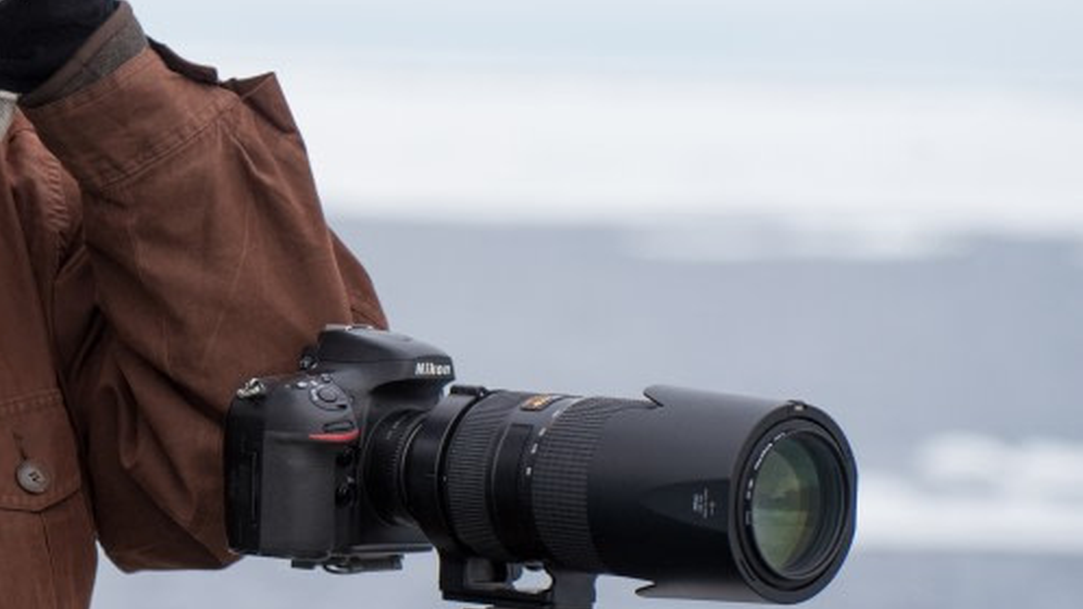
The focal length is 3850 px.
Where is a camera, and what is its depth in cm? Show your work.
Position in the image: (531, 479)
Edges: (227, 449), (853, 510)
Apparent span = √((853 − 227)² + (510 − 449)²) = 629 px
Physical span ≈ 33.1 cm
Depth = focal length × physical span ÷ apparent span = 3850 × 33.1 ÷ 629 = 202.6 cm
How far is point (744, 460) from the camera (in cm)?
192.4
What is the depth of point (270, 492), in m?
2.078
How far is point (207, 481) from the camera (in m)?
2.142
